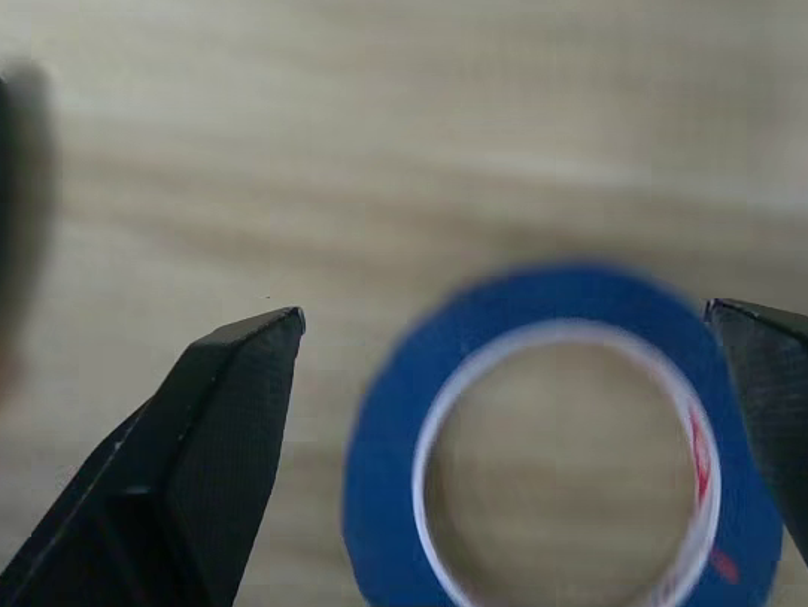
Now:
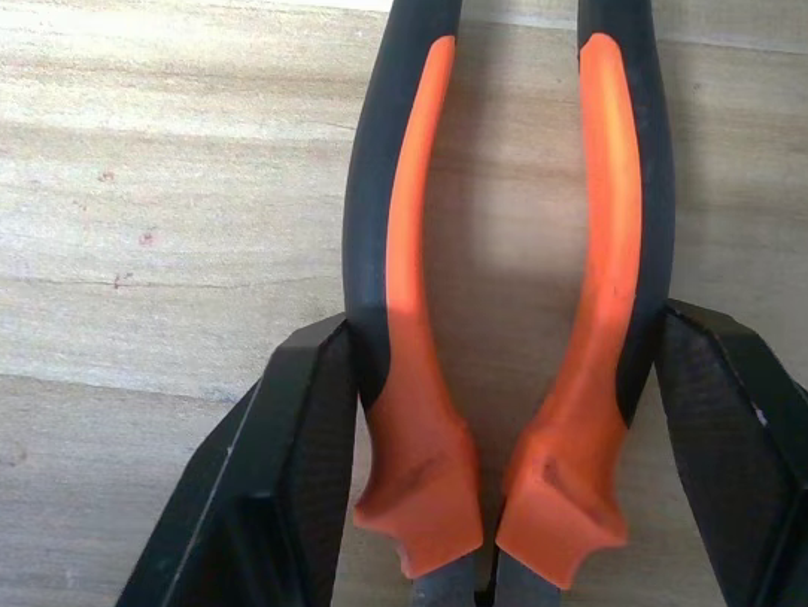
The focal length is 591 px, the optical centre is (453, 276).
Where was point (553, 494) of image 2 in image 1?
out of view
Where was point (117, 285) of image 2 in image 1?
out of view
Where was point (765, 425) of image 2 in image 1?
on the gripper
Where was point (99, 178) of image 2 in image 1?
out of view
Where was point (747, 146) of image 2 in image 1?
[174, 214]
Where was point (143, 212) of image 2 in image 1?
out of view
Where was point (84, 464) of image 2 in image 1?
out of view
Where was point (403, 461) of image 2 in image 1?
out of view
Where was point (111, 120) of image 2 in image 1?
out of view
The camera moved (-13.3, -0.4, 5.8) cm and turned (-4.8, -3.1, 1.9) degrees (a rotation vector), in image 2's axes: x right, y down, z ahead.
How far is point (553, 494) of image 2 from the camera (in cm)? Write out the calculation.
Match in image 1: out of view, so can't triangulate
Depth ≈ 8.5 cm
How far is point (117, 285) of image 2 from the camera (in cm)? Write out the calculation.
Match in image 1: out of view, so can't triangulate
Depth ≈ 11.1 cm
